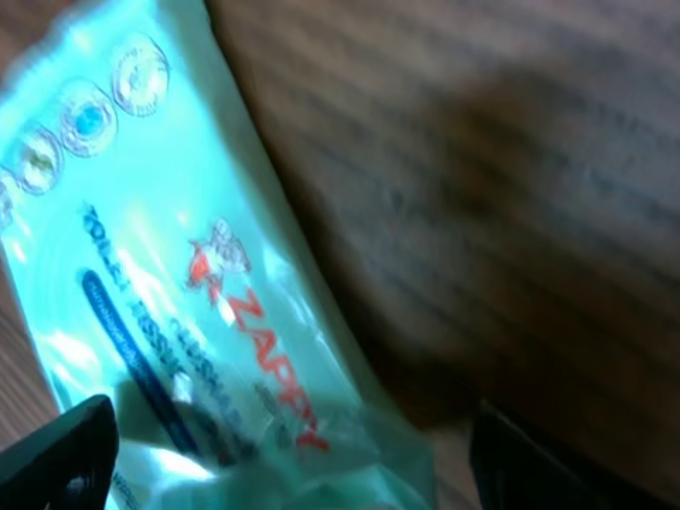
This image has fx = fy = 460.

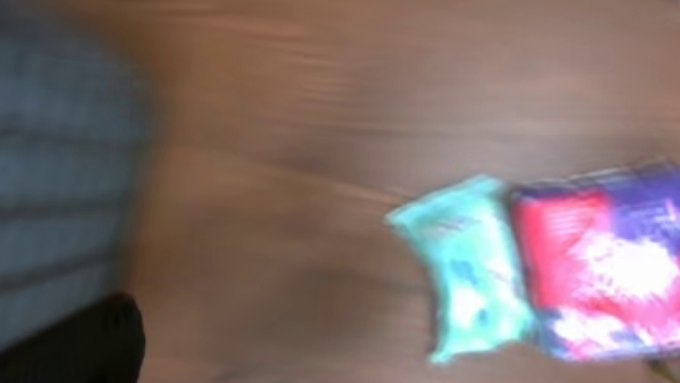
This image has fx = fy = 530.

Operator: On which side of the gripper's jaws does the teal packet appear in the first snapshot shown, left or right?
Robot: left
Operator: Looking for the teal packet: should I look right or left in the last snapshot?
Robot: right
